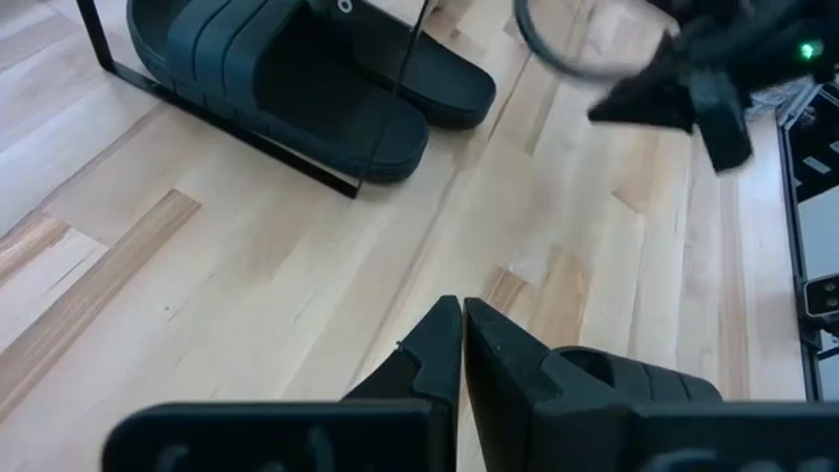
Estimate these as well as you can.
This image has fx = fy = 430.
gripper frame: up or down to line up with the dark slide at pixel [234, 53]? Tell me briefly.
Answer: Shift up.
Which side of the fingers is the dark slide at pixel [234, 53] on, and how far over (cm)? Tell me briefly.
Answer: Maybe 13.4 centimetres to the left.
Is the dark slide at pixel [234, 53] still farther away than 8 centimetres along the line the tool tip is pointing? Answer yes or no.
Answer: yes
